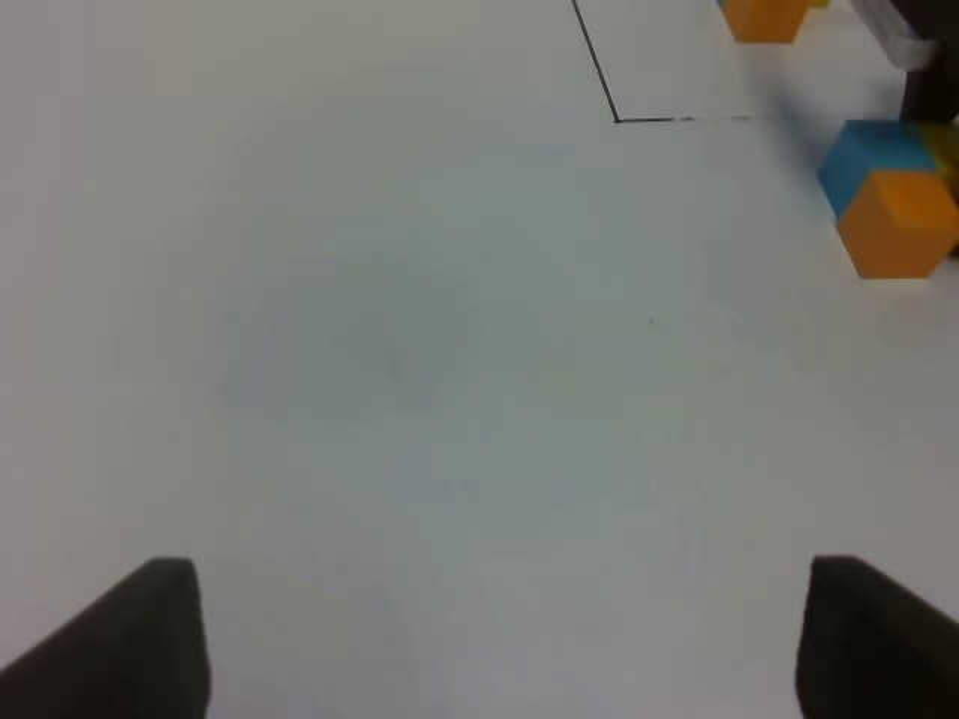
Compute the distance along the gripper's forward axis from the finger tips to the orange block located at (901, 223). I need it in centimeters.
The orange block located at (901, 223) is 33.4cm ahead.
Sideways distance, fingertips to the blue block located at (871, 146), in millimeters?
Something like 197mm right.
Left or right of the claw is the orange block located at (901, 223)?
Going by the photo, right.
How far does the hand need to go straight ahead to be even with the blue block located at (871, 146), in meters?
0.376m forward.
